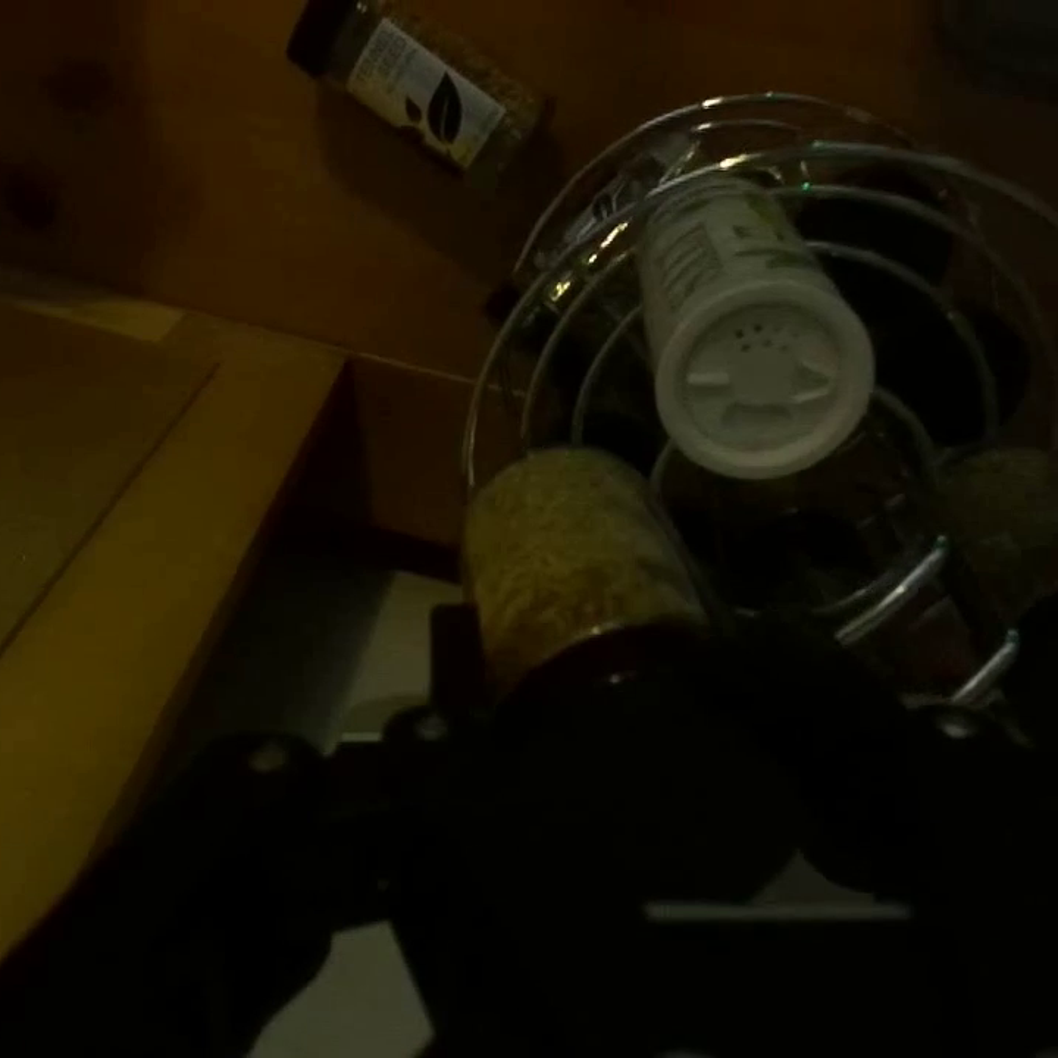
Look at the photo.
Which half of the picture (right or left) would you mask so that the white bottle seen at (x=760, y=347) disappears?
Right.
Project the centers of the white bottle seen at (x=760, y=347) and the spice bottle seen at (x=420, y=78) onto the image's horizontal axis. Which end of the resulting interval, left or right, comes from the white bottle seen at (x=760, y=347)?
Right.
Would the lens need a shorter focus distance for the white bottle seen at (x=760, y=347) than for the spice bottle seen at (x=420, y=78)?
Yes.
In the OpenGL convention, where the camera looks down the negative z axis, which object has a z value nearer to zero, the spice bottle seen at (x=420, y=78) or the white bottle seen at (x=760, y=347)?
The white bottle.
